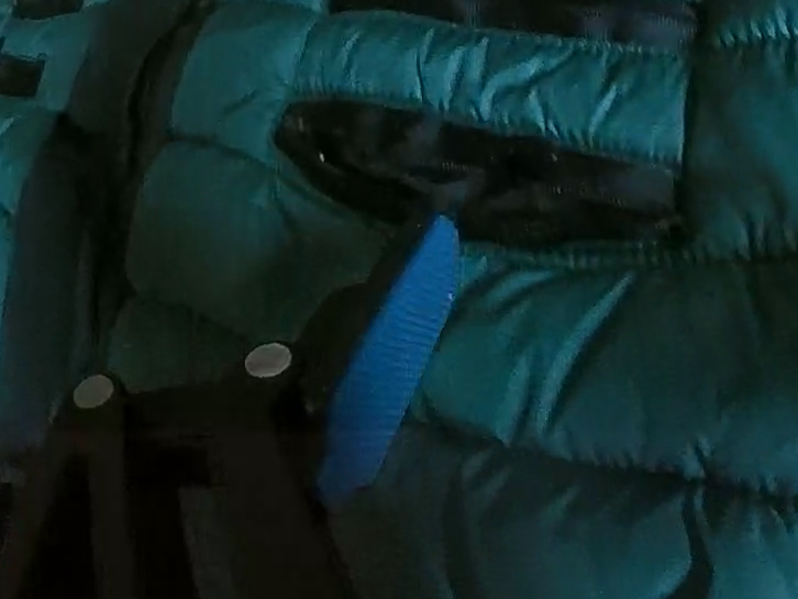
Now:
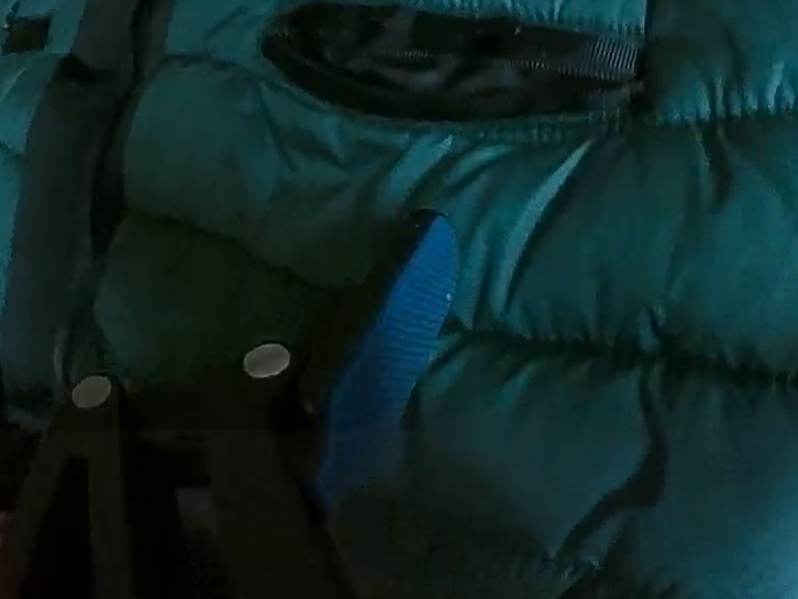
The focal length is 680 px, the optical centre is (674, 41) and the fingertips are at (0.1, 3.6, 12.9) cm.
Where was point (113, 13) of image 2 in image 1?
[113, 76]
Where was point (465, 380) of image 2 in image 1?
[507, 495]
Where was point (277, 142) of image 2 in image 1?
[294, 242]
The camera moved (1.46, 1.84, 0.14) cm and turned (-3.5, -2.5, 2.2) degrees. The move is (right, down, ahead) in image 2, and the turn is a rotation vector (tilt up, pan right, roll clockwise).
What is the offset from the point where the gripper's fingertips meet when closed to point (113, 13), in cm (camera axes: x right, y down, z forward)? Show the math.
Same point in image 1: (113, 76)
Lens distortion: too large to triangulate
Depth ≈ 18.2 cm
Right of the camera ≈ -20.1 cm
Down from the camera ≈ -1.0 cm
From the fingertips = (right, down, depth) − fingertips = (-20.1, -1.0, 18.2) − (0.1, 3.6, 12.9) = (-20.2, -4.6, 5.3) cm
Between the fingers? no
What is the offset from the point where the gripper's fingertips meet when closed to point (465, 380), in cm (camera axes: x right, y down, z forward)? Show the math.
Same point in image 1: (507, 495)
Lens distortion: large, but it has little effect on this depth
With the camera's turn undone = (507, 495) rotated by (3.5, 2.5, -2.2) degrees = (560, 439)
Parallax in x = 560 − 465 = 95 px
Pixels from centre = 560 − 674 = -114 px
Depth = (focal length × move right − pixels from centre × move ahead) ÷ parallax = (680 × 1.46 − (-114) × 0.14) ÷ 95 = (992.8 − (-15.96)) ÷ 95 = 1008.76 ÷ 95 = 10.6 cm
Right of the camera ≈ -3.7 cm
Down from the camera ≈ 6.0 cm
From the fingertips = (right, down, depth) − fingertips = (-3.7, 6.0, 10.6) − (0.1, 3.6, 12.9) = (-3.8, 2.4, -2.3) cm
Between the fingers? maybe
